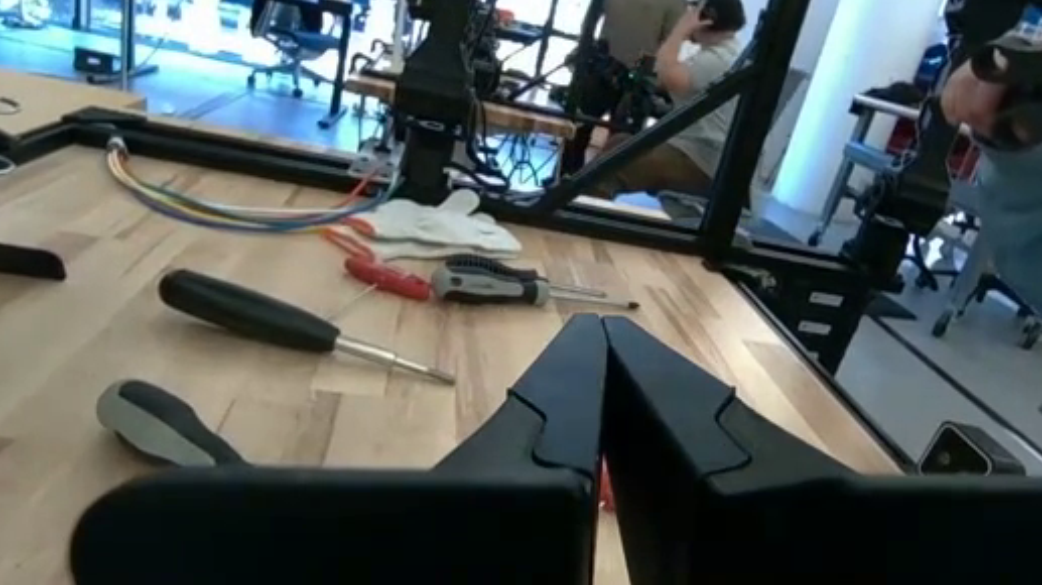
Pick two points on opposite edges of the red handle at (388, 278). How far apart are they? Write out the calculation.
True span ≈ 7.8 cm
Edge pixels: (345, 262), (430, 294)
Apparent span = √((430 − 345)² + (294 − 262)²) = 91 px
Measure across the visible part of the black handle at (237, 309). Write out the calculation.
True span ≈ 11.4 cm
Edge pixels: (162, 283), (333, 344)
Apparent span = √((333 − 162)² + (344 − 283)²) = 182 px
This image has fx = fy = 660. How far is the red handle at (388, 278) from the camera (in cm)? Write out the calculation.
Depth = focal length × true span ÷ apparent span = 660 × 7.8 ÷ 91 = 56.6 cm
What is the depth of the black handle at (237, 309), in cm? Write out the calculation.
Depth = focal length × true span ÷ apparent span = 660 × 11.4 ÷ 182 = 41.3 cm
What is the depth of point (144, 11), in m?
3.649
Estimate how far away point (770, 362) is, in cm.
56.6
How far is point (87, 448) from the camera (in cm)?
31.3
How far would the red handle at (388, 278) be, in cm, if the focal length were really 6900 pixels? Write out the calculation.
Depth = focal length × true span ÷ apparent span = 6900 × 7.8 ÷ 91 = 591.4 cm
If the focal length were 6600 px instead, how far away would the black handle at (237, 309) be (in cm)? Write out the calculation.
Depth = focal length × true span ÷ apparent span = 6600 × 11.4 ÷ 182 = 413.4 cm
